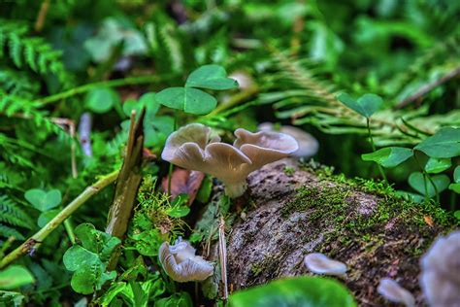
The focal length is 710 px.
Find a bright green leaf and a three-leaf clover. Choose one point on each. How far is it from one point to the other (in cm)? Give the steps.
Bright green leaf: at (187, 100), depth ≈ 27.5 cm
Three-leaf clover: at (197, 95), depth ≈ 27.9 cm
Difference in the image plane ≈ 0.4 cm
Depth difference = 27.9 - 27.5 = 0.4 cm
Straight-line distance = √(difference in the image plane² + depth difference²) = √(0.4² + 0.4²) = 0.6 cm
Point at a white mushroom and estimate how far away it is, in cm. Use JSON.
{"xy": [226, 154], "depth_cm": 26.0}
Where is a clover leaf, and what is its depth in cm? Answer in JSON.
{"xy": [211, 78], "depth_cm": 28.9}
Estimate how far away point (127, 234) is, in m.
0.278
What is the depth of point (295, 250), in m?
0.253
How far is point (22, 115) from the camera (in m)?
0.358
